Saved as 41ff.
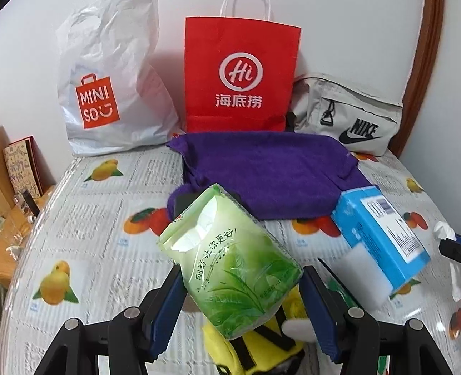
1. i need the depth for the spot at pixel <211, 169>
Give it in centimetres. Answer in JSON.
{"value_cm": 39.2}
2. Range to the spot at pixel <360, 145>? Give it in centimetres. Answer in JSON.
{"value_cm": 49.5}
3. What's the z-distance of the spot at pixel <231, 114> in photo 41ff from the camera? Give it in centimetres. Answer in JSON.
{"value_cm": 46.2}
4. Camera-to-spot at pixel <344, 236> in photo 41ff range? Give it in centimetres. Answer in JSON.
{"value_cm": 29.1}
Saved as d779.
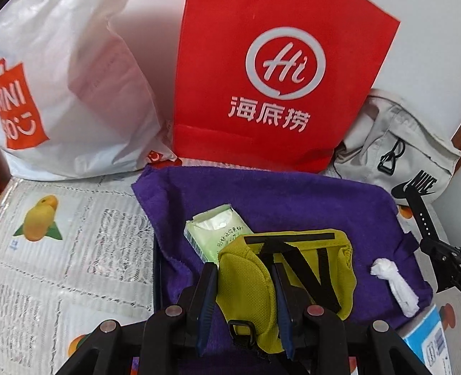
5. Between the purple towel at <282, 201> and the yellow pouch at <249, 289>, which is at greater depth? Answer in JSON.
{"value": "purple towel"}
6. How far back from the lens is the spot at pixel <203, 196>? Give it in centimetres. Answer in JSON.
{"value_cm": 24.0}
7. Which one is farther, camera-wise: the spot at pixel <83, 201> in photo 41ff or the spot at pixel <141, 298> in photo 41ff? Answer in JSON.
{"value": "spot at pixel <83, 201> in photo 41ff"}
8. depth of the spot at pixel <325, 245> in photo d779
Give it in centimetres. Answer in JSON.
{"value_cm": 14.1}
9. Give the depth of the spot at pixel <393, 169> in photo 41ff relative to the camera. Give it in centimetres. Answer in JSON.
{"value_cm": 48.8}
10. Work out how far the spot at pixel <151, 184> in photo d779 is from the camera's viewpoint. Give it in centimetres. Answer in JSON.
{"value_cm": 21.0}
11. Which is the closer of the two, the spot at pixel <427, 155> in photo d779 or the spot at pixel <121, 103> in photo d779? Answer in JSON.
{"value": "spot at pixel <121, 103> in photo d779"}
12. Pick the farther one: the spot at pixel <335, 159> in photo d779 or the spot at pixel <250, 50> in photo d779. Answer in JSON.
{"value": "spot at pixel <335, 159> in photo d779"}
